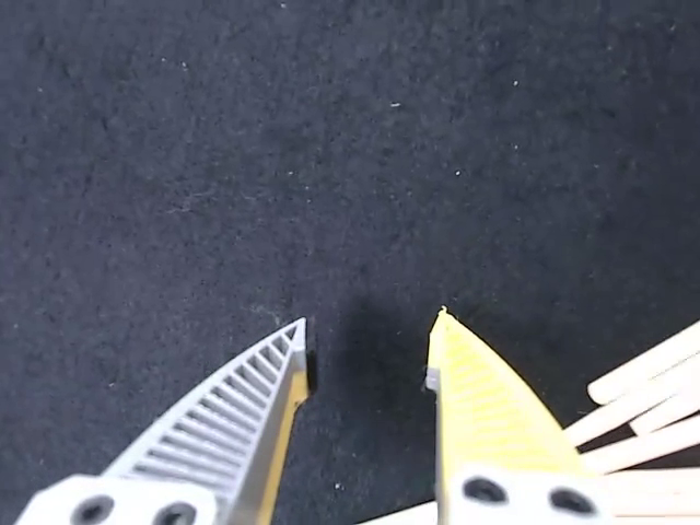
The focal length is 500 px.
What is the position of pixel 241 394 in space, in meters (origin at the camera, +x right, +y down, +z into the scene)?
(-0.019, 0.027, 0.098)

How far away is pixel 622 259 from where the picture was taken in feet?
0.42

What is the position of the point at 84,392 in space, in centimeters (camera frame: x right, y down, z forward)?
(-7.3, 3.9, 14.4)

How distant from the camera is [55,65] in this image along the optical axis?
14.6cm

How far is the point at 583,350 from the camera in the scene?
0.420 ft

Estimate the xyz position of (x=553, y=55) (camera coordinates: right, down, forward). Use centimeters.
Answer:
(5.6, -5.2, 12.9)

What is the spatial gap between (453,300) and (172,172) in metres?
0.09

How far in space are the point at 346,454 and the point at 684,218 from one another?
0.348 ft

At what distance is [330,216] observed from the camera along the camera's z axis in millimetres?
136

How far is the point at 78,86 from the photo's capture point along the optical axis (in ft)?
0.48

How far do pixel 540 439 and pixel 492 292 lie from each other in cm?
5.0

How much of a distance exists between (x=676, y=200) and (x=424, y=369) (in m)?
0.08

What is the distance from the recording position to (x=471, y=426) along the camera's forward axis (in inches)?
3.53

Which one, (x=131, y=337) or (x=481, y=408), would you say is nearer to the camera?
(x=481, y=408)

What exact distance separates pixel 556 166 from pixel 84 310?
136 millimetres

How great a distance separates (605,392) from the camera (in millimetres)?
127

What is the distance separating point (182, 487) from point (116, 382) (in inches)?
3.20

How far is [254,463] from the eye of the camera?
84 millimetres

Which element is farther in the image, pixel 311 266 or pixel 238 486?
pixel 311 266

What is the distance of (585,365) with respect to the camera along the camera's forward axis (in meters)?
0.13

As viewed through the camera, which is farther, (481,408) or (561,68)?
(561,68)
